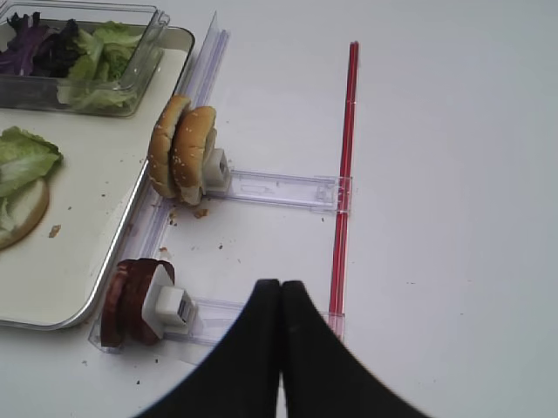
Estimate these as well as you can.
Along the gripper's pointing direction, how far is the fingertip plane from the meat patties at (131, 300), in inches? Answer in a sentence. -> Ignoring sideways offset, the meat patties at (131, 300) is ahead of the fingertips along the gripper's pointing direction by 5.1 inches.
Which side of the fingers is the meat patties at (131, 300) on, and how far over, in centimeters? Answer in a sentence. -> For the fingers to line up with the meat patties at (131, 300), the hand should shift 9.7 centimeters to the left.
